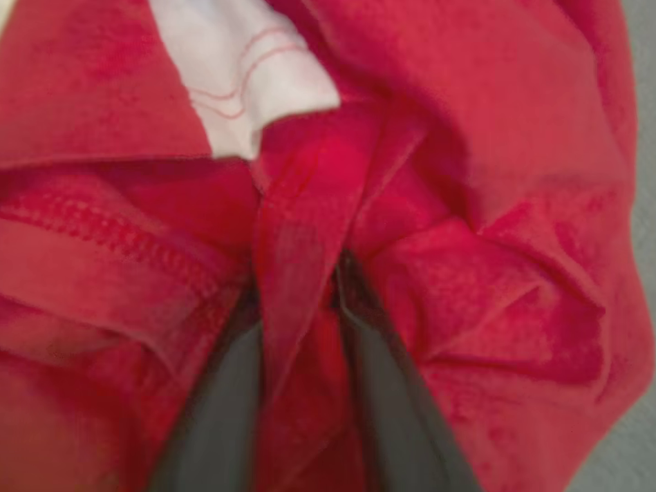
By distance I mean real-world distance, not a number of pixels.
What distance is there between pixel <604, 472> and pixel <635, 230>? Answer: Approx. 8.3 centimetres.
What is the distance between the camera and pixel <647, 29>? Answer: Approx. 13.8 centimetres.
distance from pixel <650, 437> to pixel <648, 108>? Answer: Approx. 12.2 centimetres.
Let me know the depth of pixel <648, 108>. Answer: Approx. 13.0 centimetres.
